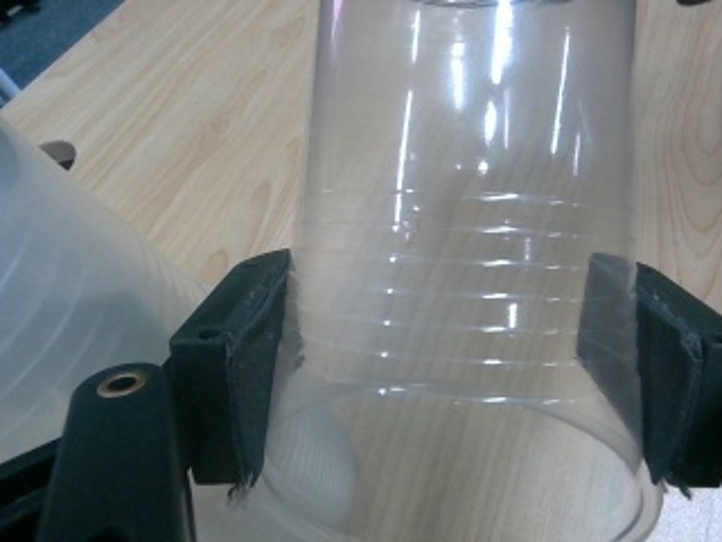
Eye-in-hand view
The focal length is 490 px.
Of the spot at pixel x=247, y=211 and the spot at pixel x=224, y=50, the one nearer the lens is the spot at pixel x=247, y=211.
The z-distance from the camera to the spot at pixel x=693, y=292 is 20cm.
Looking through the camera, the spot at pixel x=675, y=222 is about 22cm away.
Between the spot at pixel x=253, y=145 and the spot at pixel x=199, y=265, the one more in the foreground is the spot at pixel x=199, y=265.
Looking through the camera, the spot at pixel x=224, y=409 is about 7cm away.
